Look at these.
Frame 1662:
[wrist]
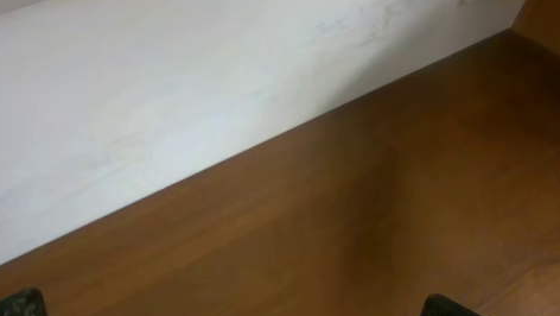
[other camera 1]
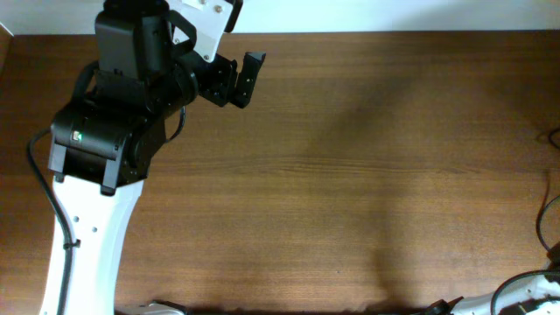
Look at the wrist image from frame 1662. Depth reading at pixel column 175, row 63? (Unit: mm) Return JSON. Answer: {"answer_mm": 505}
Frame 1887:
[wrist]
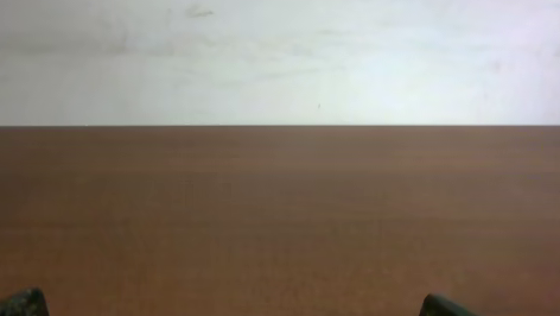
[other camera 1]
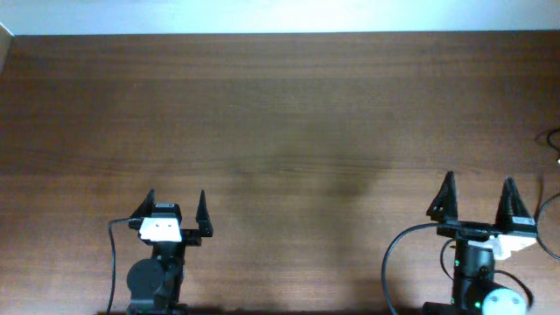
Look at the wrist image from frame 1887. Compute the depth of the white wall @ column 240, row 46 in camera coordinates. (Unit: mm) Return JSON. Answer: {"answer_mm": 573}
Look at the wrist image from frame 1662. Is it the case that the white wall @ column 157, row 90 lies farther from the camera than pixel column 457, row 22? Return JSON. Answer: {"answer": false}
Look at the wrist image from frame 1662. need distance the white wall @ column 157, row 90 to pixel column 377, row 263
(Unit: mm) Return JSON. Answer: {"answer_mm": 404}
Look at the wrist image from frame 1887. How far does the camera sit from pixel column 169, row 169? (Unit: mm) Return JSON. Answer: {"answer_mm": 491}
